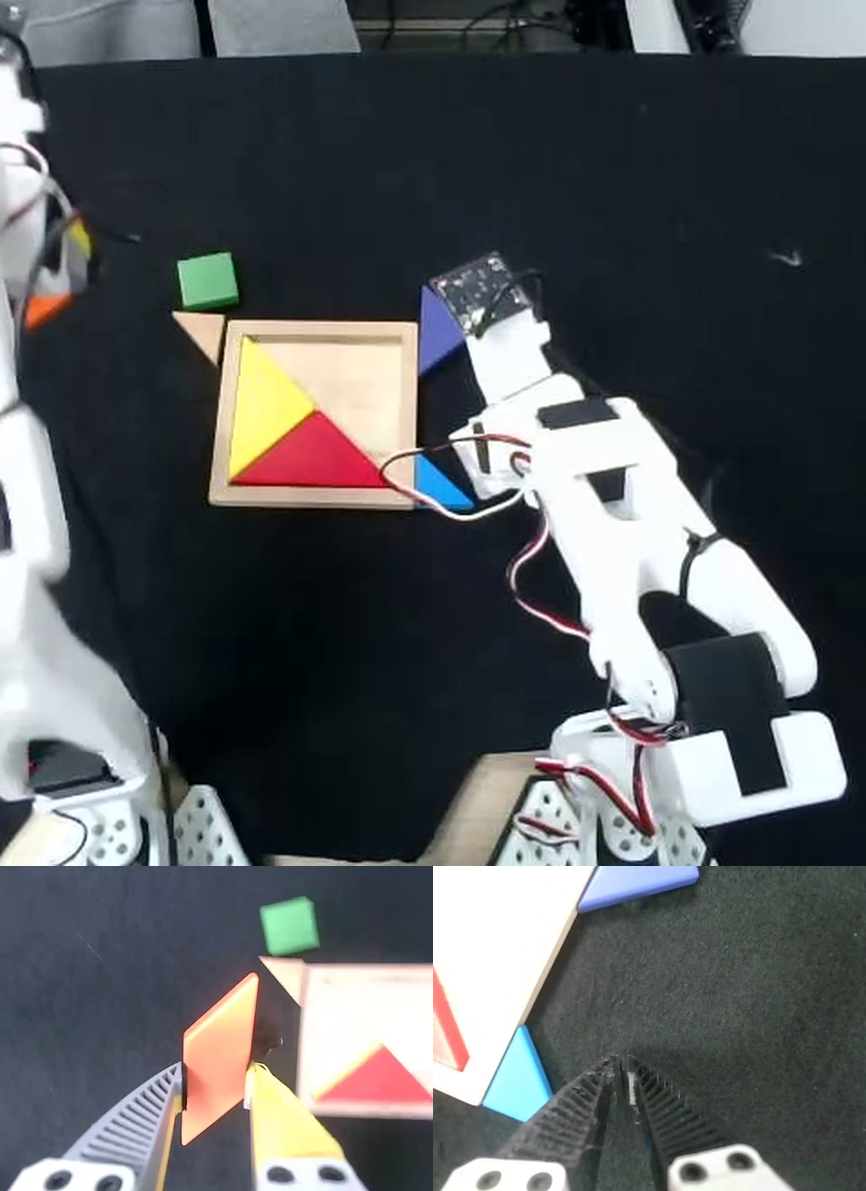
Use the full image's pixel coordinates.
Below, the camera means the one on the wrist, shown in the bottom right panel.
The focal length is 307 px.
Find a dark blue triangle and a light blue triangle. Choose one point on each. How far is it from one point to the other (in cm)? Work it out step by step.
Dark blue triangle: pixel (636, 882), depth ≈ 11.6 cm
Light blue triangle: pixel (515, 1077), depth ≈ 12.2 cm
Gap in the image plane ≈ 8.9 cm
Depth gap = 12.2 - 11.6 = 0.6 cm
Total distance = √(gap in the image plane² + depth gap²) = √(8.9² + 0.6²) = 8.9 cm
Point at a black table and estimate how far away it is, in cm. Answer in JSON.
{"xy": [757, 967], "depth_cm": 13.3}
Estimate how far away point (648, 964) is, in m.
0.130
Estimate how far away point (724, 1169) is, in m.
0.074
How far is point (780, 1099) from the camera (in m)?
0.139
